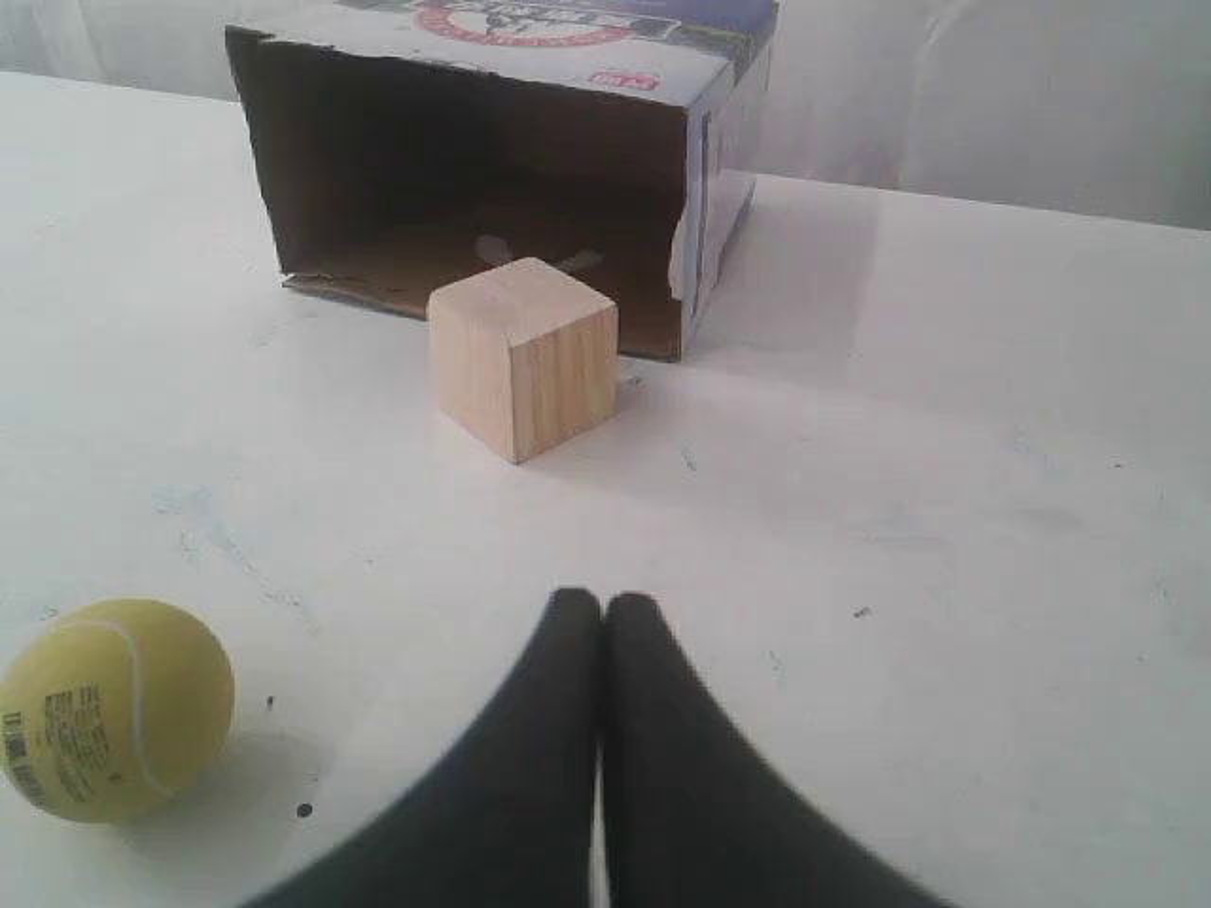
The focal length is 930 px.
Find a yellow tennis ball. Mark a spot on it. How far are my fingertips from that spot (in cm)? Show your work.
Where the fingertips would meet: pixel (598, 663), depth ≈ 12.0 cm
Yellow tennis ball: pixel (116, 704), depth ≈ 24.0 cm
Ahead = object depth − fingertip depth = 24.0 − 12.0 = 12.0 cm
Right of the fingertips ≈ -12.3 cm
Down from the fingertips ≈ 4.2 cm
Total distance = √(ahead² + right² + down²) = √(12.0² + (-12.3)² + 4.2²) = 17.7 cm
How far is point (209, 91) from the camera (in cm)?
92.0
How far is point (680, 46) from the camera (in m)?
0.482
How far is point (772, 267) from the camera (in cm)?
57.0
